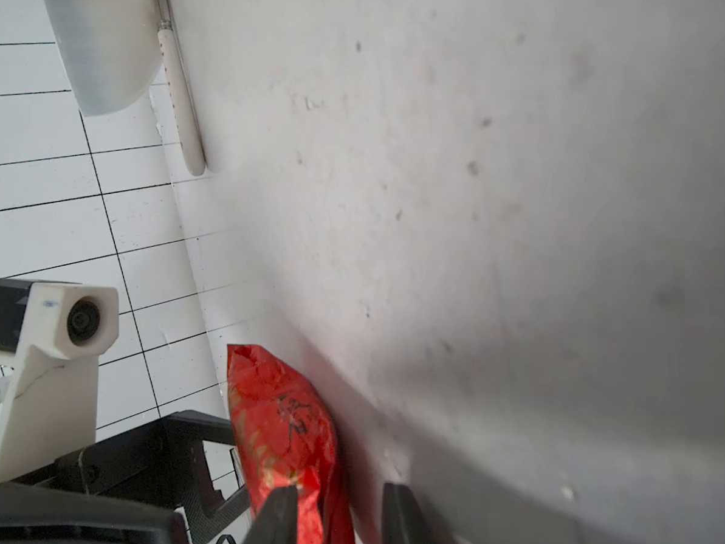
Operator: Which is at less depth: point (180,352) or point (586,327)?
Robot: Should be point (586,327).
Operator: Length of the straight line joining point (319,523) and point (239,386)?
Robot: The distance is about 0.054 metres.
Operator: What depth would a depth sensor at the camera report for point (336,430)?
Robot: 0.133 metres, roughly.
Operator: How far is point (586,327) away from point (180,352)?
Robot: Best guess: 0.675 metres.
Operator: Can you tell me whether point (121,47) or point (239,386) is closer to the camera?
Robot: Point (239,386), I think.
Operator: Is distance camera to point (319,523) smaller than 0.04 metres?
Robot: No
